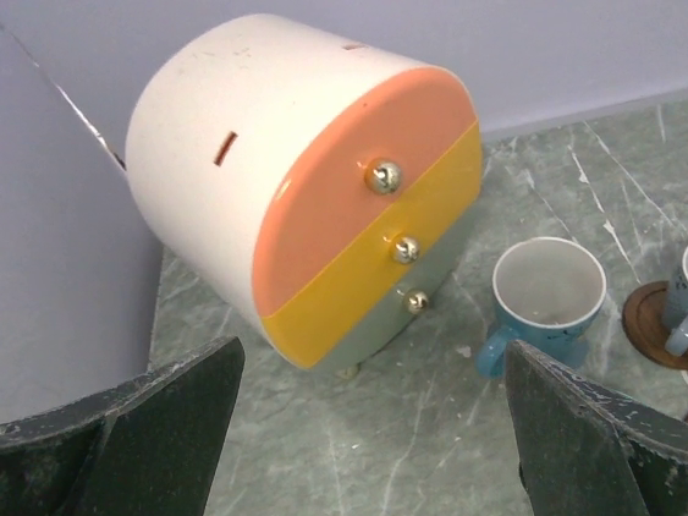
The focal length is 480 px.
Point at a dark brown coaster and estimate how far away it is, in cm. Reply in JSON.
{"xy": [648, 334], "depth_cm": 42.8}
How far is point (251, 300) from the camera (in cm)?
29.1
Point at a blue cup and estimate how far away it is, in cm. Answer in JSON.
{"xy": [546, 279], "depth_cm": 40.2}
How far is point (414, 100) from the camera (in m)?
0.297
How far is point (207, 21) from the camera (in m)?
0.462
